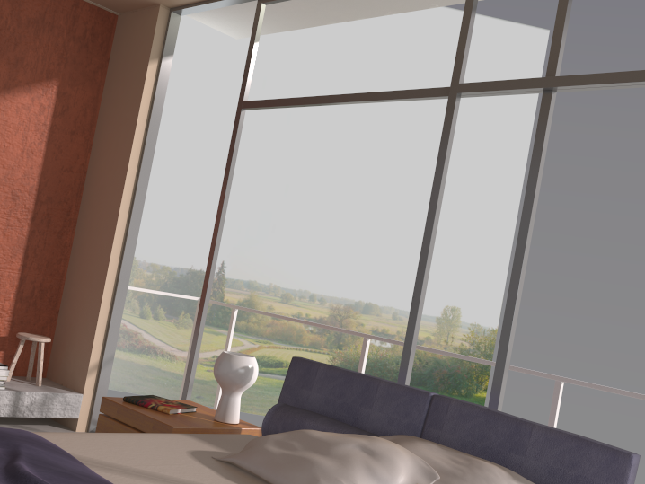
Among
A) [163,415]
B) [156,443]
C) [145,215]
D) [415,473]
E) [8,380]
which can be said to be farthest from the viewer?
[145,215]

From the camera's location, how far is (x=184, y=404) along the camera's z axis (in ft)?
13.4

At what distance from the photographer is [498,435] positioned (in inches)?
118

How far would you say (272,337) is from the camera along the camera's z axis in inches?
892

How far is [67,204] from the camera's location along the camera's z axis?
607 cm

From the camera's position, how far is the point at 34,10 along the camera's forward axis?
5764 mm

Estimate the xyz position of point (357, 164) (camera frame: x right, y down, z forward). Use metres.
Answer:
(1.03, -2.24, 23.18)

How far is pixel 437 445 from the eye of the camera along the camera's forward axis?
117 inches

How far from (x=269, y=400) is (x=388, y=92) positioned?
1909 centimetres

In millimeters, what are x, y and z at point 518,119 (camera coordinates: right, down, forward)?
(5809, -3614, 23802)

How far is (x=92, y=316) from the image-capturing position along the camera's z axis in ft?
18.8

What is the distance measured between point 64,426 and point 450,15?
20.5m

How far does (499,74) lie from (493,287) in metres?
6.30

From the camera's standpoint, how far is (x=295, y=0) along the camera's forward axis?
530 cm

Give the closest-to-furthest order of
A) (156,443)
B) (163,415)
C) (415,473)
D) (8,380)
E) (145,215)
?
(415,473)
(156,443)
(163,415)
(8,380)
(145,215)

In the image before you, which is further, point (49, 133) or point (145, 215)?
point (145, 215)

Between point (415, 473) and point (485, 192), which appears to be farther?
point (485, 192)

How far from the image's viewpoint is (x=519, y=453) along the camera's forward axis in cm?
292

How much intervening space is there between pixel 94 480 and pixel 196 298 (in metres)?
3.92

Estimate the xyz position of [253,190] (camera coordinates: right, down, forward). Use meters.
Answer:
(-1.97, -1.46, 22.81)

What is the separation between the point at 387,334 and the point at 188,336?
18.7 ft

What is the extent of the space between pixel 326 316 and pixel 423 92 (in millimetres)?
18940
